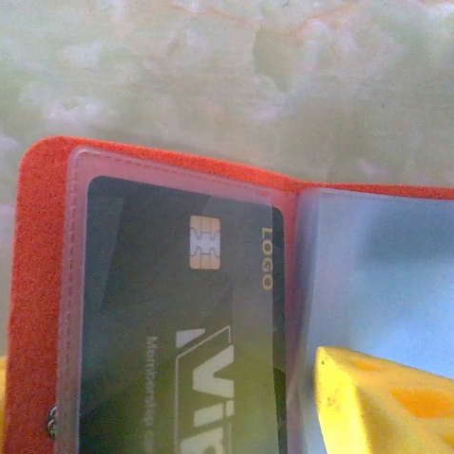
The dark credit card at 165,312 appears at a camera distance of 0.074 m.
Measured left/right from the fingertips, the dark credit card at 165,312 sits 0.005 m to the left.
In the wrist view, the vertical jog that puts the tool tip in line with the dark credit card at 165,312 is 0.021 m up.
